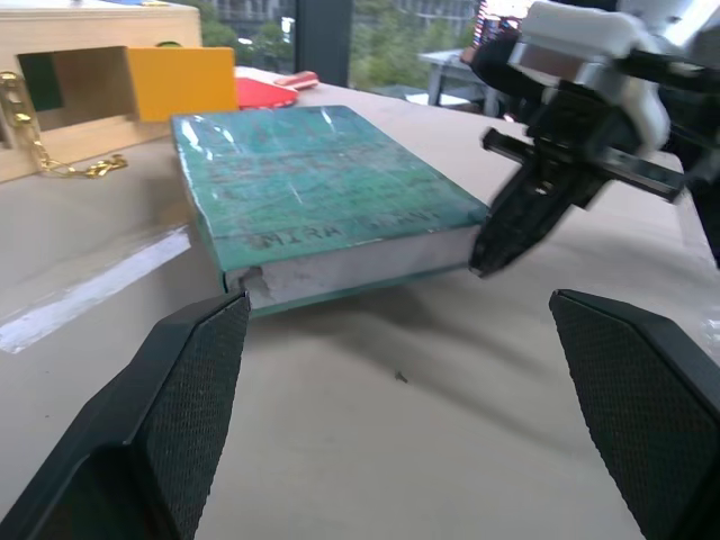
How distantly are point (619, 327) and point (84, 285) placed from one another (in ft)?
0.919

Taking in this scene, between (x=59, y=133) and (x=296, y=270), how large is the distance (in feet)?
1.097

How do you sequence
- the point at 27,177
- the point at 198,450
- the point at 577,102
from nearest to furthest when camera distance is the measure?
the point at 198,450
the point at 577,102
the point at 27,177

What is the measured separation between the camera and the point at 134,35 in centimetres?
42.9

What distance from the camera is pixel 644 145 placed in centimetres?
23.1

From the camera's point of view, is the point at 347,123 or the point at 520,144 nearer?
the point at 520,144

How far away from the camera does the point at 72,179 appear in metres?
0.396

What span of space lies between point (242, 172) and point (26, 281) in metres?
0.144

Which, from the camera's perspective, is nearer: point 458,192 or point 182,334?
point 182,334

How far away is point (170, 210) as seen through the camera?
0.352m

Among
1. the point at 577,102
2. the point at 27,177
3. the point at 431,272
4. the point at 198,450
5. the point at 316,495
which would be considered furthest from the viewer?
the point at 27,177

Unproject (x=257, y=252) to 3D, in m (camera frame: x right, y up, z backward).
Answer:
(-0.051, 0.011, -0.219)

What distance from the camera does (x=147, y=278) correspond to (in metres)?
0.272

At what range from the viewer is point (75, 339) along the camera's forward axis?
0.740 ft

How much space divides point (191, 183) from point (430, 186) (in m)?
0.155

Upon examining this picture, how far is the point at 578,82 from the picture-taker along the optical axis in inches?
7.50

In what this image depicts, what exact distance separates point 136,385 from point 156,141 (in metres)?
0.498

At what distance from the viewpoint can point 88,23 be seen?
1.276 feet

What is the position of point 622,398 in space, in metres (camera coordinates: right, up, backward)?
(0.045, -0.022, -0.076)

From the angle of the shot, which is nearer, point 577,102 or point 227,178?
point 577,102

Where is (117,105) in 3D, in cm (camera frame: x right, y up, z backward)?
(-25.8, 18.0, -46.7)

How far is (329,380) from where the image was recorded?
0.705ft

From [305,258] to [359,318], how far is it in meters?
0.055
